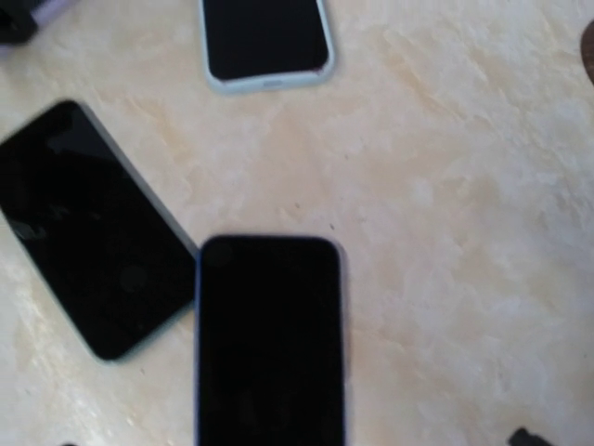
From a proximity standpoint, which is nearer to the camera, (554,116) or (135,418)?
(135,418)

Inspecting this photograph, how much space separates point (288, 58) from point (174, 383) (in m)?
0.188

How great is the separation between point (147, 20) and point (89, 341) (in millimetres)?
199

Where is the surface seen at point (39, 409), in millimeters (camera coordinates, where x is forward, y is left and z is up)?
(218, 131, -96)

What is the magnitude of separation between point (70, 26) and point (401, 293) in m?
0.266

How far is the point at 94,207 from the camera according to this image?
24.0cm

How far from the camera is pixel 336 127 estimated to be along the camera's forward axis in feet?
0.867

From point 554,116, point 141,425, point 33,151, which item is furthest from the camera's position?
point 554,116

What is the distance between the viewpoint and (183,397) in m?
0.223

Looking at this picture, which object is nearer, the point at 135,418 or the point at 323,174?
the point at 135,418

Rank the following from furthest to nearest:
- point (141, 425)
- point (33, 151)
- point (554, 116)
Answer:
point (554, 116) > point (33, 151) > point (141, 425)

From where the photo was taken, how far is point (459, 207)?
0.829ft

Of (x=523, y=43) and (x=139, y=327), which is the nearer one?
(x=139, y=327)

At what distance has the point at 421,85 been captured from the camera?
10.78 inches

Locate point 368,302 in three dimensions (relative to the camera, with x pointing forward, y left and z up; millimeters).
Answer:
(237, -39, -40)

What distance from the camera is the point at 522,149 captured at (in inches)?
10.39

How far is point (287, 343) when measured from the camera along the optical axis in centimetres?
22.3

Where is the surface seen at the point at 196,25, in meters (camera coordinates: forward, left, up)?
(0.283, 0.061, 0.125)

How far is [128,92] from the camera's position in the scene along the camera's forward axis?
0.269m

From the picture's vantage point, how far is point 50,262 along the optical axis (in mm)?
230

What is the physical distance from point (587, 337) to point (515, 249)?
6.5 cm

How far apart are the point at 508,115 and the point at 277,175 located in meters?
0.146
